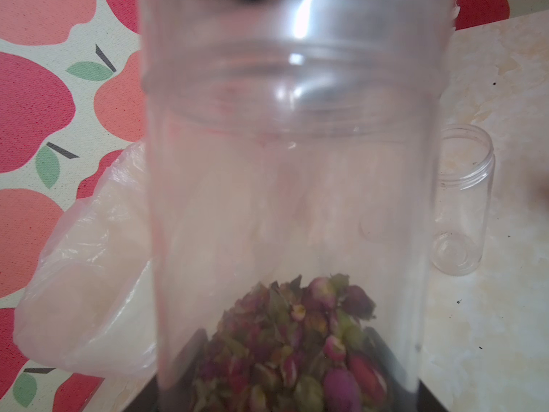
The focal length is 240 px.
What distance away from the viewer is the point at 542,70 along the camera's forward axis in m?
0.355

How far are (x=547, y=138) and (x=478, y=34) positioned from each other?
297mm

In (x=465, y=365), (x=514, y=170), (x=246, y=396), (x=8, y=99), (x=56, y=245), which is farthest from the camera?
(x=8, y=99)

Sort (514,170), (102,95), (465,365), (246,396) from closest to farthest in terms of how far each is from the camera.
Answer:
(246,396) → (465,365) → (514,170) → (102,95)

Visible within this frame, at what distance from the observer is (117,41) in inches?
18.83

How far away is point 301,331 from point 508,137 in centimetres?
38.3

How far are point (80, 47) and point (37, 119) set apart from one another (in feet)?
0.464

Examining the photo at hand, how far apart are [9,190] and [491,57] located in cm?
86.9

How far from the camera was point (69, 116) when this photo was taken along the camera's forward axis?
455 millimetres

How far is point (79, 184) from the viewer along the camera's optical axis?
481 mm

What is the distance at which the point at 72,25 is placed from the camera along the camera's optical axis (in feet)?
1.431

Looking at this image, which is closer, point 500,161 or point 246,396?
point 246,396

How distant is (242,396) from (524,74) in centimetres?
56.1

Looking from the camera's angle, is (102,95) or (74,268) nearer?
(74,268)

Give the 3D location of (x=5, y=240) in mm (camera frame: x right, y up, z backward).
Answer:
(-454, -55, -433)

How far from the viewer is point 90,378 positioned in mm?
549

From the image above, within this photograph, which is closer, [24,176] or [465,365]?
[465,365]

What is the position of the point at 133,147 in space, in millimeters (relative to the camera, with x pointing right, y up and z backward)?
(-180, 70, -318)

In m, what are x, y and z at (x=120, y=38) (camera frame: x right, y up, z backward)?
(-0.298, 0.305, -0.481)

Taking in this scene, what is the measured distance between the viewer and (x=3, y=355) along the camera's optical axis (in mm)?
457

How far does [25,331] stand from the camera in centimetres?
20.9

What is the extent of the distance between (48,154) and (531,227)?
2.386 feet

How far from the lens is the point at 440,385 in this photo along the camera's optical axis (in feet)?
0.794
